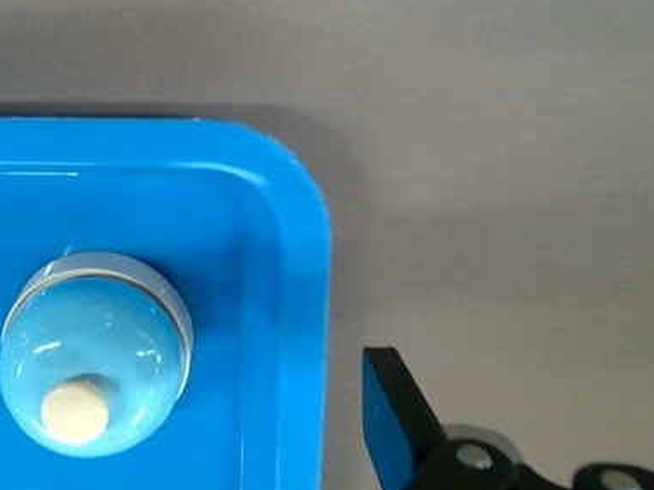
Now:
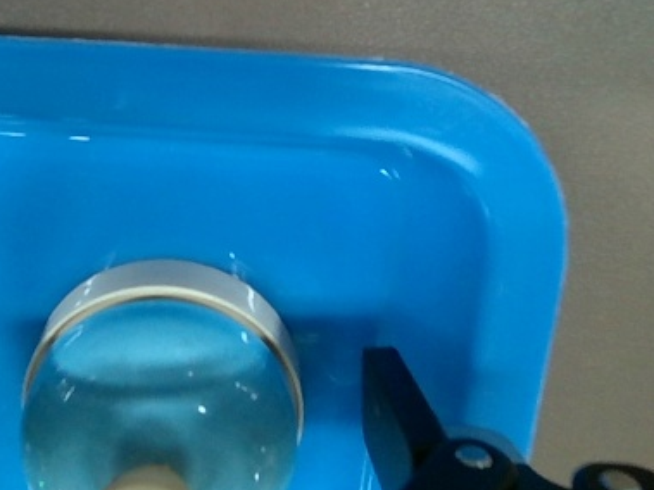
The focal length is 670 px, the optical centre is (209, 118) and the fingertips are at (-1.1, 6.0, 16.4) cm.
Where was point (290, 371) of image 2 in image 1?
[179, 322]
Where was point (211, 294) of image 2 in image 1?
[122, 273]
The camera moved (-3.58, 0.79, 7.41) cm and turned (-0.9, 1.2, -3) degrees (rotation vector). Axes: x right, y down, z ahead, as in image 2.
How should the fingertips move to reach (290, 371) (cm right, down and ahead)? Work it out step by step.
In image 1: (179, 322)
Lens distortion: small
With the camera's turn undone = (179, 322) rotated by (0.9, -1.2, 3) degrees = (155, 309)
Shift in x = 155 - 290 = -135 px
Pixels from centre = 155 - 209 = -54 px
Depth = (focal length × move right - pixels from centre × move ahead) / shift = (670 × (-3.58) - (-54) × 7.41) / (-135) = (-2398.6 - (-400.14)) / (-135) = -1998.46 / (-135) = 14.8 cm
Right of the camera = (x - centre x) × depth / focal length = (290 - 209) × 14.8 / 670 = 1.8 cm
Down from the camera = (y - centre y) × depth / focal length = (371 - 118) × 14.8 / 670 = 5.6 cm
Offset = (right, down, depth) - fingertips = (1.8, 5.6, 14.8) - (-1.1, 6.0, 16.4) = (2.9, -0.4, -1.6) cm
Would closing now pinch that exact spot? maybe
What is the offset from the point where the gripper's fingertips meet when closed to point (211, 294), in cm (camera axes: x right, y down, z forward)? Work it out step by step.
In image 1: (122, 273)
Lens distortion: small
With the camera's turn undone = (122, 273) rotated by (0.9, -1.2, 3) degrees = (100, 257)
Shift in x = 100 - 211 = -111 px
Pixels from centre = 100 - 209 = -109 px
Depth = (focal length × move right - pixels from centre × move ahead) / shift = (670 × (-3.58) - (-109) × 7.41) / (-111) = (-2398.6 - (-807.69)) / (-111) = -1590.91 / (-111) = 14.3 cm
Right of the camera = (x - centre x) × depth / focal length = (211 - 209) × 14.3 / 670 = 0.0 cm
Down from the camera = (y - centre y) × depth / focal length = (294 - 118) × 14.3 / 670 = 3.8 cm
Offset = (right, down, depth) - fingertips = (0.0, 3.8, 14.3) - (-1.1, 6.0, 16.4) = (1.1, -2.2, -2.1) cm
Would closing now pinch that exact spot? no
